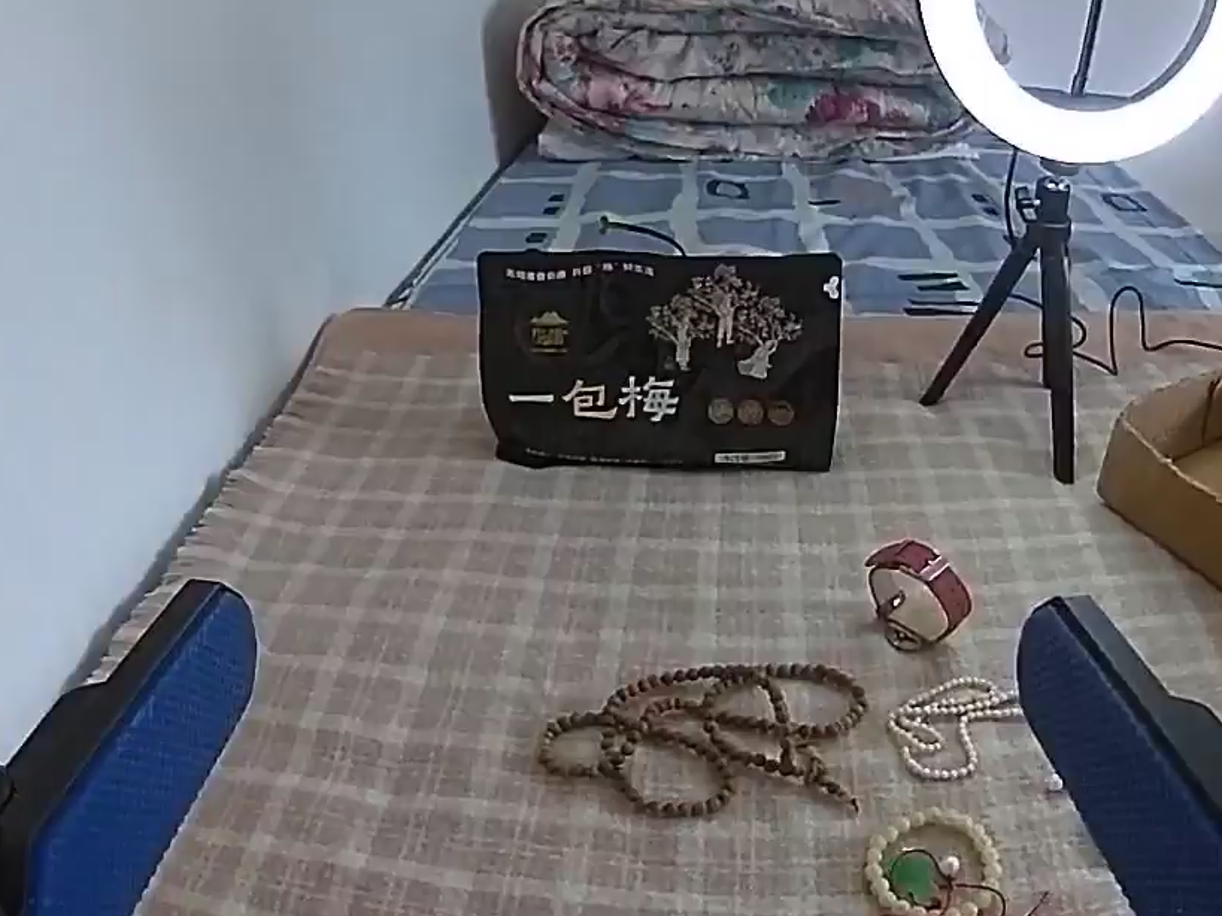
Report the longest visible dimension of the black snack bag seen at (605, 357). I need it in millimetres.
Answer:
238 millimetres end to end.
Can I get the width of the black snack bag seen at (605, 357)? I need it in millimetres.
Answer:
Probably around 144 millimetres.
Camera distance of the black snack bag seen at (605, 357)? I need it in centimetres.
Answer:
Close to 60.9 centimetres.
